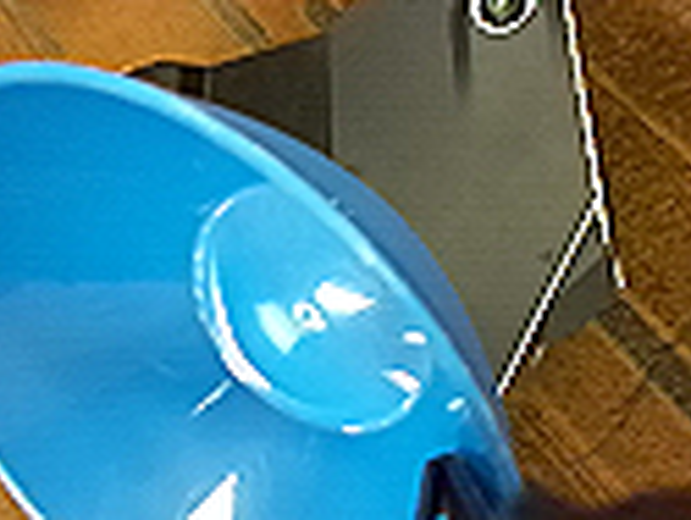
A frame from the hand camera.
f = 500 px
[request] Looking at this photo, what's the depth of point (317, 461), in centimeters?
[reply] It's about 19.2 cm away.
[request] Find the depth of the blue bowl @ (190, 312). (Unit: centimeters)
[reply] Around 20.6 cm.
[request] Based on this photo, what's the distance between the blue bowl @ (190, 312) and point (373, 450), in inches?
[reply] About 3.5 in.
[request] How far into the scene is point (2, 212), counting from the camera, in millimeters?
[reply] It's roughly 171 mm from the lens.
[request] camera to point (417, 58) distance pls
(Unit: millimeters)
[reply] Approximately 475 mm.
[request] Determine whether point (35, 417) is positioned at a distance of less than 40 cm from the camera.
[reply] Yep.
